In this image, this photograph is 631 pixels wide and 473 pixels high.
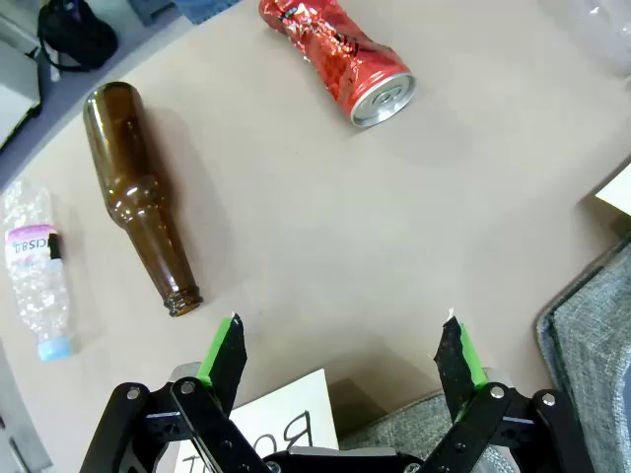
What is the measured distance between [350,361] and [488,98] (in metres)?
0.219

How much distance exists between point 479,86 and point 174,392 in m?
0.275

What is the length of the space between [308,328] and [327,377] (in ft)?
0.123

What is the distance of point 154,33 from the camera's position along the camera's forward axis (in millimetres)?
1283

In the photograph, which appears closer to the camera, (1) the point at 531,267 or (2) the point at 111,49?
(1) the point at 531,267

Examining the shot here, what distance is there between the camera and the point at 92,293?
0.898 ft

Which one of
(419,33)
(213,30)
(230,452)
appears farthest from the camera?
(213,30)

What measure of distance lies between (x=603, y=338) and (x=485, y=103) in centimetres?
18.4

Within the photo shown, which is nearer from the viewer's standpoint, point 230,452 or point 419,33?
point 230,452

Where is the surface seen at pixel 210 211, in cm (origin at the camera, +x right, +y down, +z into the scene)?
(-7.9, -2.3, 26.1)

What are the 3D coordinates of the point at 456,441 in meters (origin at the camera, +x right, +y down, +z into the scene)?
(0.035, 0.050, 0.075)

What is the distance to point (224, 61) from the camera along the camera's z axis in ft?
0.898

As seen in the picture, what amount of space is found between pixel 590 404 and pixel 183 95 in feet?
1.231

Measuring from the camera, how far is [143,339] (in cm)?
26.1

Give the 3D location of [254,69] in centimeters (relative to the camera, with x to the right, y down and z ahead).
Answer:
(-5.0, -14.2, 26.8)

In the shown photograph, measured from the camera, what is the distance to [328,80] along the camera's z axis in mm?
221

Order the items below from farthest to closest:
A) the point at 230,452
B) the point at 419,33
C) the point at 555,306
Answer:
the point at 419,33 > the point at 555,306 > the point at 230,452

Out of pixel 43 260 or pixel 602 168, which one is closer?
pixel 602 168

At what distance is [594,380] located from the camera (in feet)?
0.464

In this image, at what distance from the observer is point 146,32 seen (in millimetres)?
1291

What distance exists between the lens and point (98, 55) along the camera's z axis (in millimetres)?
1231

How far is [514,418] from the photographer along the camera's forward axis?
87 millimetres

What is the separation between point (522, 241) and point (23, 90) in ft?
6.779
